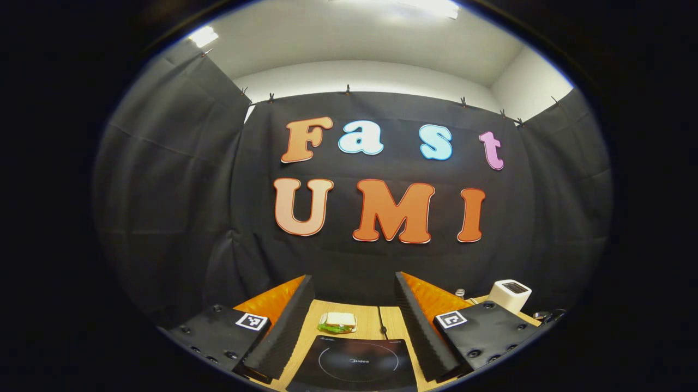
1. depth check: the point at (337, 122) beyond the point at (414, 227)? Format: JSON
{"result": true}
2. The point at (263, 104): less than 50 cm from camera? Format: JSON
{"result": false}
3. The point at (468, 225) nearer to the lens than the point at (285, 144)? Format: JSON
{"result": true}
4. Given 200 cm, is the point at (396, 250) nearer the camera than that? Format: JSON
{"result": true}
5. please estimate depth for the point at (437, 221)
(in cm) Format: JSON
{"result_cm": 69.6}
6. What is the Euclidean distance between the point at (414, 227) and the point at (337, 122), in cm? Format: JSON
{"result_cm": 73.1}
7. In the actual world, the point at (285, 144) is how far from the point at (263, 104), in cm? Format: JSON
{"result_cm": 53.9}
